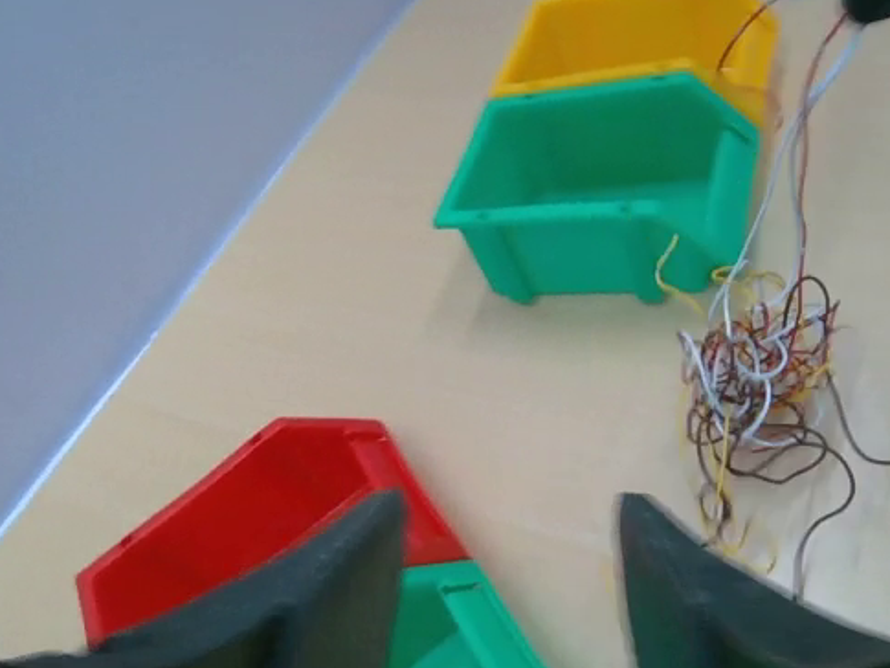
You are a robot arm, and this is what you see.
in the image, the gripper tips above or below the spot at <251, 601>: above
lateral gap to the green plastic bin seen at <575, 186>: 0.035 meters right
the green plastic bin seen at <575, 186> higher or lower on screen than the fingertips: higher
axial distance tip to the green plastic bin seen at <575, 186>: 0.386 meters
